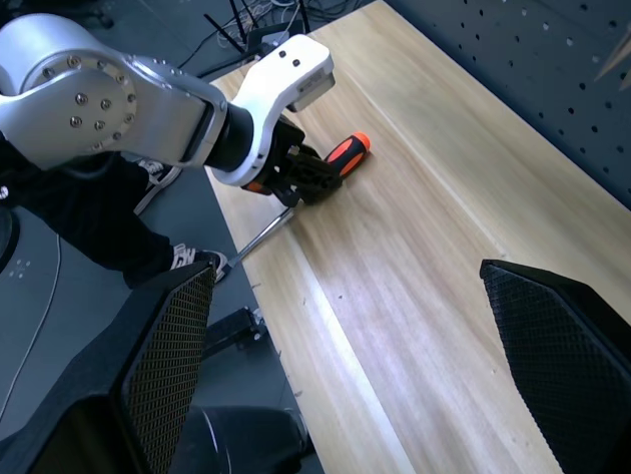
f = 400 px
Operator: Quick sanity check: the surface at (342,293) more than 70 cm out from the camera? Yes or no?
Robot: no
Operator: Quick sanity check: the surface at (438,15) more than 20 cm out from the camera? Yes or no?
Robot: yes
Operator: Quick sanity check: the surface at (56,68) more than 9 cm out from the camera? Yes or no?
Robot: yes
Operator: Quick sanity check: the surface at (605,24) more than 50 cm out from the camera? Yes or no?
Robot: no
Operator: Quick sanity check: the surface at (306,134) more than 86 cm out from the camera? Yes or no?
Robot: no
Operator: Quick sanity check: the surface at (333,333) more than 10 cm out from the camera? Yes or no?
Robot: yes
